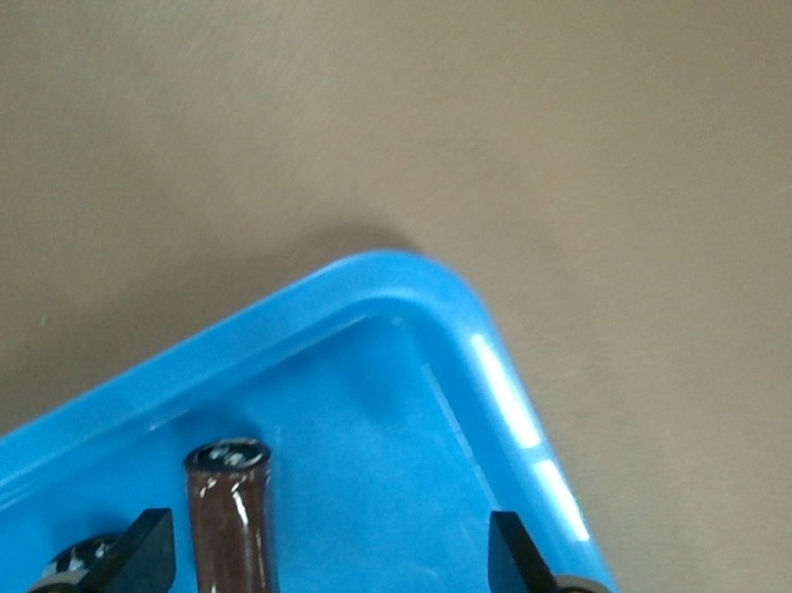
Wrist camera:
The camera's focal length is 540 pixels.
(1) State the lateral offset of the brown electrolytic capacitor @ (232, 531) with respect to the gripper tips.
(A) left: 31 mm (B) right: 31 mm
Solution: (A) left: 31 mm
